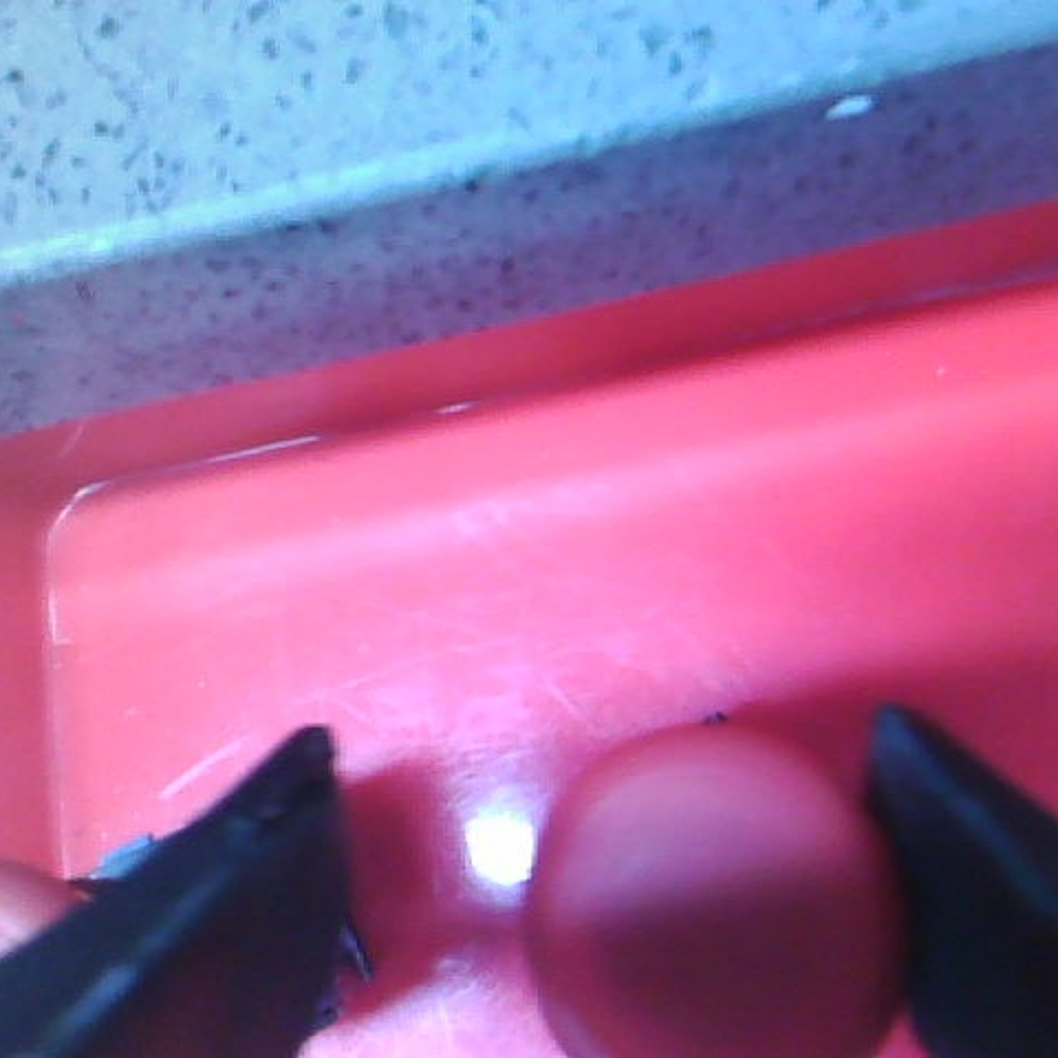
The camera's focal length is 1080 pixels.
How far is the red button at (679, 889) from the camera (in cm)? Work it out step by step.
True span ≈ 3.6 cm
Edges: (530, 889), (898, 889)
Apparent span = 898 - 530 = 368 px
Depth = focal length · true span / apparent span = 1080 · 3.6 / 368 = 10.6 cm
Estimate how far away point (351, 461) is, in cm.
20.0
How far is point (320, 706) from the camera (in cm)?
19.2
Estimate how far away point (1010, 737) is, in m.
0.175
